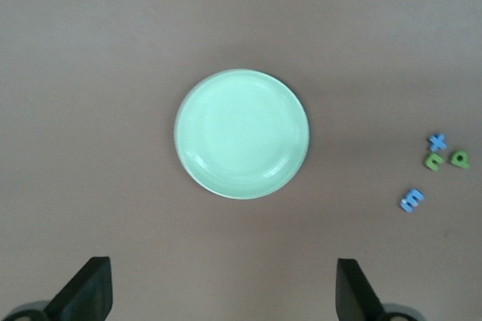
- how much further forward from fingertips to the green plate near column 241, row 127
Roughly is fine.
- Approx. 438 mm.
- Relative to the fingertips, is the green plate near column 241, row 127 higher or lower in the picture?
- Higher.
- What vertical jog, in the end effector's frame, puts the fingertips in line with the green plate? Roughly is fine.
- Up 37 mm.
